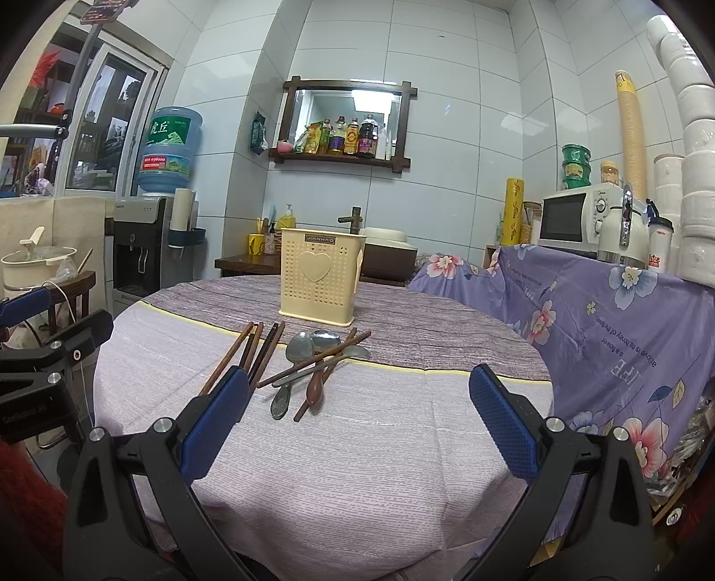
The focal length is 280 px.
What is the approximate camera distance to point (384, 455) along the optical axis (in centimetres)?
18.2

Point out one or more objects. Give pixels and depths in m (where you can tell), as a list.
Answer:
- microwave (577, 218): 0.748 m
- floral-covered counter (626, 321)
- wooden spoon (314, 388): 0.247 m

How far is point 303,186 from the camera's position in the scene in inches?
56.62

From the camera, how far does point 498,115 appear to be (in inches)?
49.83

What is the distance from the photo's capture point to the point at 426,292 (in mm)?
989

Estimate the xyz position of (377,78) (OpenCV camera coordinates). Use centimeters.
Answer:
(11.3, -124.8, 128.0)

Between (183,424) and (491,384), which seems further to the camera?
(491,384)

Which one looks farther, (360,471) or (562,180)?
(562,180)

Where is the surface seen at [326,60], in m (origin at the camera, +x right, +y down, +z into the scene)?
(-0.196, -1.426, 1.267)

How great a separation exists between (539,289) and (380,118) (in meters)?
1.217

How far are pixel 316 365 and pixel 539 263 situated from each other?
94.8 cm

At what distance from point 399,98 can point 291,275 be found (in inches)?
54.93

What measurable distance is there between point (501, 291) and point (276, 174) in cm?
131.5

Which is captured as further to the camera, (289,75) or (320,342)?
(289,75)

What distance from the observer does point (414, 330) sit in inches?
19.15

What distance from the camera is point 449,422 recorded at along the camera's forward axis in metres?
0.229

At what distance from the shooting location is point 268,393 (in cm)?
25.0

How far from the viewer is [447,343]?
0.436 metres
